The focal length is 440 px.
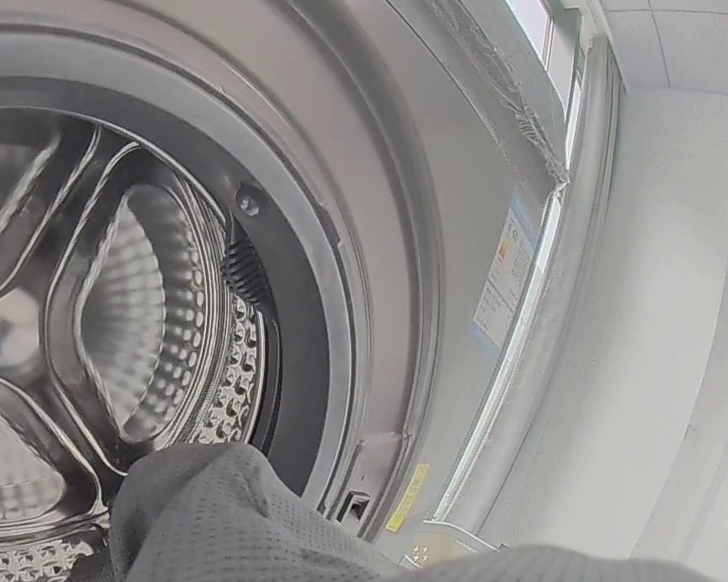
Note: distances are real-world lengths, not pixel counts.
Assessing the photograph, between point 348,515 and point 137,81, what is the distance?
26.4 centimetres

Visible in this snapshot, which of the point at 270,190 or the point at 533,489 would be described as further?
the point at 533,489

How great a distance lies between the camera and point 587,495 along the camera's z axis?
2.032 m

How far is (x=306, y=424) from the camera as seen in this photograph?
0.238 metres

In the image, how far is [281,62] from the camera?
18.6 centimetres

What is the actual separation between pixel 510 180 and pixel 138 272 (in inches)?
14.40

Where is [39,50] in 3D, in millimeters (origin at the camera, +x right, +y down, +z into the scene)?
(-92, -85, 110)

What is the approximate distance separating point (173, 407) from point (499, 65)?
1.513ft

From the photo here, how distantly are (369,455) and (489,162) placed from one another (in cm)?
20.6

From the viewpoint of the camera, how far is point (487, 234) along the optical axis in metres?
0.315

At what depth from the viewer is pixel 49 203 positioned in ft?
1.143

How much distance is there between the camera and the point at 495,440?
2.030 m

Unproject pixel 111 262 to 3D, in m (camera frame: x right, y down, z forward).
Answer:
(-0.254, -0.041, 0.407)

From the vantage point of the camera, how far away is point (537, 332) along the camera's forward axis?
7.019 ft

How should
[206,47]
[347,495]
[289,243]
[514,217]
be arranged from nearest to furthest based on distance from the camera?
[206,47] → [289,243] → [347,495] → [514,217]

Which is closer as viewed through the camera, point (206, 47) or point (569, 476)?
point (206, 47)

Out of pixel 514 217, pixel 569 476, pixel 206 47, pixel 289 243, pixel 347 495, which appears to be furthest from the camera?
pixel 569 476

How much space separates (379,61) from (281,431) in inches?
8.27

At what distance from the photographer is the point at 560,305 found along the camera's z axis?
214.5cm

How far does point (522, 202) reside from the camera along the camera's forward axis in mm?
350

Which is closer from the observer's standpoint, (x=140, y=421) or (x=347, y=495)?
(x=347, y=495)

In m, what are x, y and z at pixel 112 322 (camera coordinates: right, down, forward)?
(-0.260, 0.024, 0.410)

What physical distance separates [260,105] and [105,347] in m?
0.343
